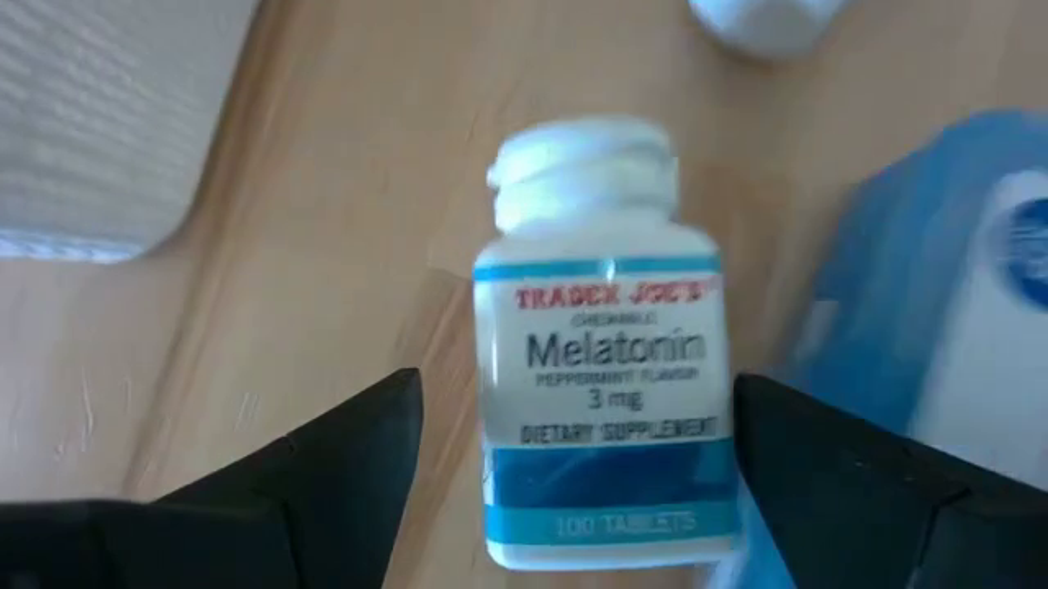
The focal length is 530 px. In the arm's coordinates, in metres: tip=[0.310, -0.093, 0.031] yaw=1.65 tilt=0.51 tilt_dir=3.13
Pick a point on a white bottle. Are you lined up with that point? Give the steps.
White bottle: at (609, 457)
Going straight down, the gripper lands at: (577, 391)
Offset right in the picture: about 0.003 m
Offset up in the picture: about -0.011 m
Picture right, in the arm's axes = (cos(yaw), sin(yaw)) = (cos(1.65), sin(1.65)) = (-0.079, 0.997)
Picture up, in the arm's axes = (-sin(yaw), cos(yaw)) = (-0.997, -0.079)
Move = offset right * picture right + offset up * picture up = 0.003 * (-0.079, 0.997) + (-0.011) * (-0.997, -0.079) = (0.011, 0.004) m
New position = tip + move = (0.310, -0.093) + (0.011, 0.004) = (0.321, -0.089) m
Length of the move = sqrt(0.011^2 + 0.004^2) = 0.012 m
Lined up (within 0.02 m)? 0.012 < 0.02, so yes
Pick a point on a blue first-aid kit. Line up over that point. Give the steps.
Blue first-aid kit: at (922, 346)
Going straight down, the gripper lands at: (577, 391)
Offset right in the picture: about 0.059 m
Offset up in the picture: about 0.008 m
Picture right, in the arm's axes = (cos(yaw), sin(yaw)) = (cos(1.65), sin(1.65)) = (-0.079, 0.997)
Picture up, in the arm's axes = (-sin(yaw), cos(yaw)) = (-0.997, -0.079)
Move = offset right * picture right + offset up * picture up = 0.059 * (-0.079, 0.997) + 0.008 * (-0.997, -0.079) = (-0.013, 0.058) m
New position = tip + move = (0.310, -0.093) + (-0.013, 0.058) = (0.297, -0.035) m
Length of the move = sqrt((-0.013)^2 + 0.058^2) = 0.059 m
Lined up already (within 0.02 m)? 0.059 >= 0.02, so no
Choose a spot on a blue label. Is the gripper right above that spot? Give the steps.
Blue label: at (704, 517)
Going straight down, the gripper lands at: (577, 391)
Offset right in the picture: about 0.020 m
Offset up in the picture: about -0.022 m
Picture right, in the arm's axes = (cos(yaw), sin(yaw)) = (cos(1.65), sin(1.65)) = (-0.079, 0.997)
Picture up, in the arm's axes = (-sin(yaw), cos(yaw)) = (-0.997, -0.079)
Move = offset right * picture right + offset up * picture up = 0.020 * (-0.079, 0.997) + (-0.022) * (-0.997, -0.079) = (0.020, 0.022) m
New position = tip + move = (0.310, -0.093) + (0.020, 0.022) = (0.330, -0.071) m
Length of the move = sqrt(0.020^2 + 0.022^2) = 0.030 m
Lined up (within 0.02 m)? 0.030 >= 0.02, so no
